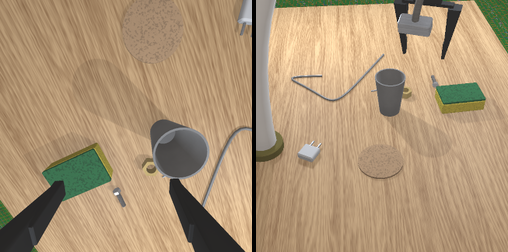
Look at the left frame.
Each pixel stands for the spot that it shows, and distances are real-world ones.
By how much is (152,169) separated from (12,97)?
12.35 inches

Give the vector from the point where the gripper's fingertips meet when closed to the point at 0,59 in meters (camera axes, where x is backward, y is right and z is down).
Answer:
(-0.156, -0.219, -0.167)

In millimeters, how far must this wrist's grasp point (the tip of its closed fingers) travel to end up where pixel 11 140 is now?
302

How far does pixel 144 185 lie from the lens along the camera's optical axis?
32.8 cm

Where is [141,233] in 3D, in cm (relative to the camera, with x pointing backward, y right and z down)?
(-36.2, 3.8, 26.7)

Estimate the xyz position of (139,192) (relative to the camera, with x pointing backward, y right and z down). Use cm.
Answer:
(-33.2, 3.2, 15.2)

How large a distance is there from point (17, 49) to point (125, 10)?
0.201 m

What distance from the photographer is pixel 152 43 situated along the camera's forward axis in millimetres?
252

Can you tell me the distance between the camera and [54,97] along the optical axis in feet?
0.927

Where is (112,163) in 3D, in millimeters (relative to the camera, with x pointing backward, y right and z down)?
(-315, -29, 81)

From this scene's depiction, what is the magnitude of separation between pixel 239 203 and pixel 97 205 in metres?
0.330

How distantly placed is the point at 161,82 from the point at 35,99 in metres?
0.242

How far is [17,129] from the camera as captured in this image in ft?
0.984

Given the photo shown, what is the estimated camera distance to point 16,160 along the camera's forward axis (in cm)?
31.8

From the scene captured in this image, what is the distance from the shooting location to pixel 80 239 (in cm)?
37.0

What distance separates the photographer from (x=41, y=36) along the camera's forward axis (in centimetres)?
25.7

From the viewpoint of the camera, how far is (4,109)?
0.290 m

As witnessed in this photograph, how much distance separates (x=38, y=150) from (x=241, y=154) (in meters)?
0.430

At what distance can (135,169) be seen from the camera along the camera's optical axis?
318mm

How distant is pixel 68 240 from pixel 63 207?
10.1 cm

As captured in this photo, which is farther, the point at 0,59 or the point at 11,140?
the point at 11,140
